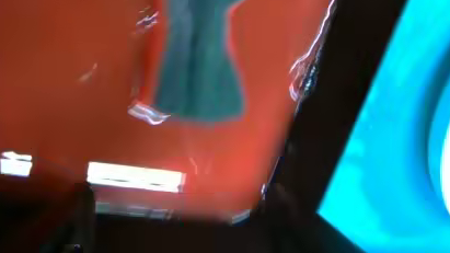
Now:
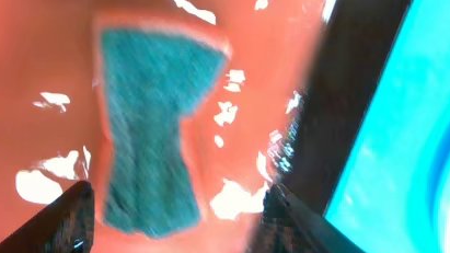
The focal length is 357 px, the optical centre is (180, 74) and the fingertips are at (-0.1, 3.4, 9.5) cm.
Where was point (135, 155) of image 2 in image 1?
[193, 33]
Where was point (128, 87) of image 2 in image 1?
out of view
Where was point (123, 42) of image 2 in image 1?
out of view
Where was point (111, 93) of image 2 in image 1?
out of view
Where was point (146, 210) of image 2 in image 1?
[199, 92]
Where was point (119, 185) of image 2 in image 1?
[174, 66]
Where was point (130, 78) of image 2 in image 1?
out of view
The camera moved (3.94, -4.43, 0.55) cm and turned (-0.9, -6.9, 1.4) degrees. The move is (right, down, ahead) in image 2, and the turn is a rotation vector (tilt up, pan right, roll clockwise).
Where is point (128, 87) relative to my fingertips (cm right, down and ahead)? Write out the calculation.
Match in image 1: out of view, so can't triangulate
Estimated depth ≈ 13.0 cm
Right of the camera = (x - centre x) * depth / focal length = (128 - 180) * 13.0 / 357 = -1.9 cm
Down from the camera = (y - centre y) * depth / focal length = (87 - 74) * 13.0 / 357 = 0.5 cm
Offset = (right, down, depth) - fingertips = (-1.9, 0.5, 13.0) - (-0.1, 3.4, 9.5) = (-1.8, -2.9, 3.5) cm
Between the fingers? no
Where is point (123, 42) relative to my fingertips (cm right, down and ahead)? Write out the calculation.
Match in image 1: out of view, so can't triangulate
Estimated depth ≈ 12.6 cm
Right of the camera = (x - centre x) * depth / focal length = (123 - 180) * 12.6 / 357 = -2.0 cm
Down from the camera = (y - centre y) * depth / focal length = (42 - 74) * 12.6 / 357 = -1.1 cm
Offset = (right, down, depth) - fingertips = (-2.0, -1.1, 12.6) - (-0.1, 3.4, 9.5) = (-1.9, -4.5, 3.1) cm
Between the fingers? no
